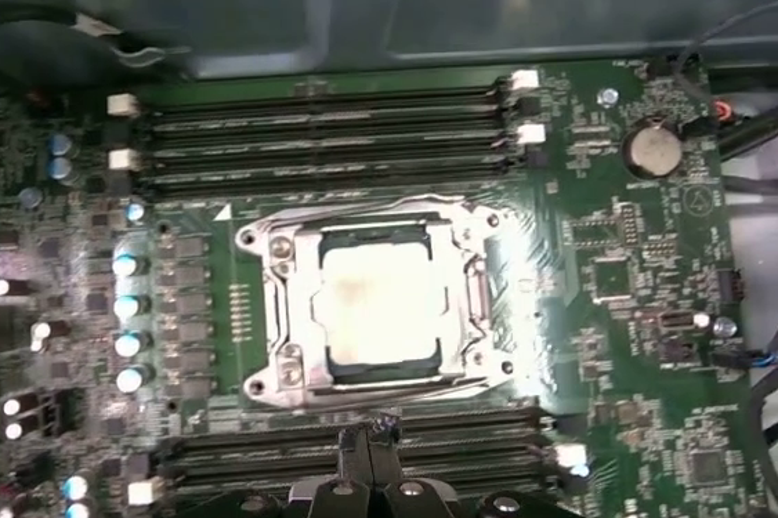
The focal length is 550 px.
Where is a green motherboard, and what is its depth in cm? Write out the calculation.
Position in the image: (481, 256)
Edge pixels: (17, 342), (737, 305)
Span in pixels = √((737 - 17)² + (342 - 305)²) = 721 px
Real span ≈ 27.9 cm
Distance from the camera = focal length · real span / span in pixels = 550 · 27.9 / 721 = 21.3 cm
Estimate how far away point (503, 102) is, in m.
0.209
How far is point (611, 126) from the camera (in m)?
0.220
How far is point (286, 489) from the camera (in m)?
0.197
